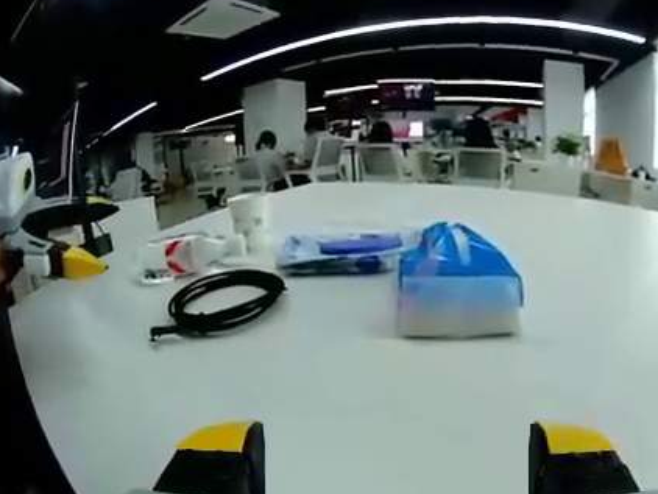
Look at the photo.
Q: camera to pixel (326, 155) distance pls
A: 322 centimetres.
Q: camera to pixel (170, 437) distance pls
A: 17 centimetres.
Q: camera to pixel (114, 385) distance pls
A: 22 centimetres.
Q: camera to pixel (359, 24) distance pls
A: 375 centimetres.
